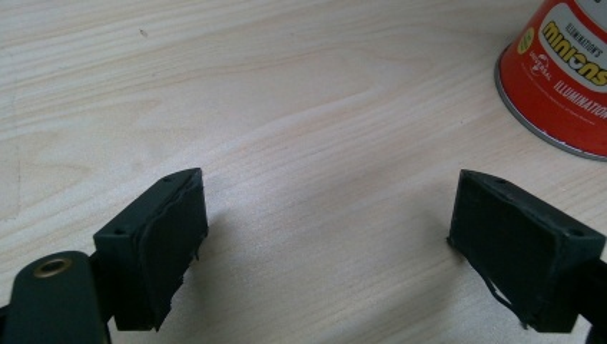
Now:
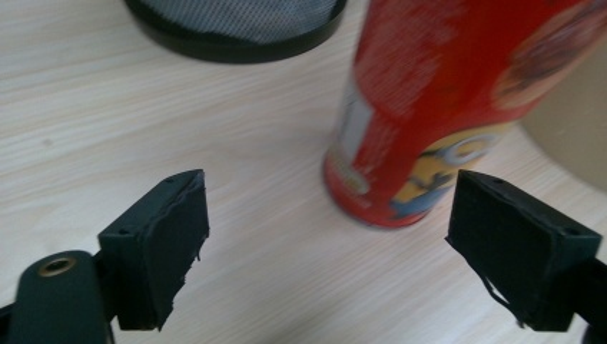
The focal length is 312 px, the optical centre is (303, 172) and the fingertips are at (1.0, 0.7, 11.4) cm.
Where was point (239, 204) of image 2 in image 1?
[388, 113]
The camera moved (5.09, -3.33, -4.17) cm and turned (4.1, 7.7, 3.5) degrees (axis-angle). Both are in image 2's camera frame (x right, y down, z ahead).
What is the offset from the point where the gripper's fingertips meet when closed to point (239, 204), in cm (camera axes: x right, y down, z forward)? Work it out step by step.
In image 1: (388, 113)
Lens distortion: small
Without the rotation = (388, 113) rotated by (-4.1, -7.7, -3.5) degrees = (341, 133)
Disparity in x = 341 − 239 = 102 px
Pixels from centre = 341 − 303 = 38 px
Depth = (focal length × move right − pixels from centre × move ahead) / disparity = (312 × 5.09 − 38 × (-4.17)) / 102 = (1588.08 − (-158.46)) / 102 = 1746.54 / 102 = 17.1 cm
Right of the camera = (x − centre x) × depth / focal length = (239 − 303) × 17.1 / 312 = -3.5 cm
Down from the camera = (y − centre y) × depth / focal length = (204 − 172) × 17.1 / 312 = 1.8 cm
Offset = (right, down, depth) − fingertips = (-3.5, 1.8, 17.1) − (1.0, 0.7, 11.4) = (-4.5, 1.1, 5.7) cm
Between the fingers? no
